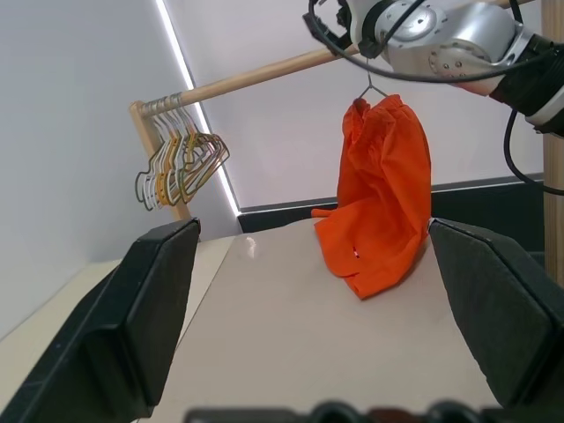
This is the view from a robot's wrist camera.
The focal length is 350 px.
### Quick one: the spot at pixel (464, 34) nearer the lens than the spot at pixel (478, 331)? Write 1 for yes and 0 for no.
0

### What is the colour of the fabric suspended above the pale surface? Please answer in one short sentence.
The fabric is orange.

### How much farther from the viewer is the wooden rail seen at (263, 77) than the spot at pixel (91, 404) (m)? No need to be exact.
Around 0.61 m, I think.

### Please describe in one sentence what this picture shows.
A piece of orange fabric and a group of empty hangers are suspended from a wooden rail above a pale surface, with part of a robotic arm at the upper right and dark gripper fingers in the foreground.

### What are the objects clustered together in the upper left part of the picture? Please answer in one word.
Hangers

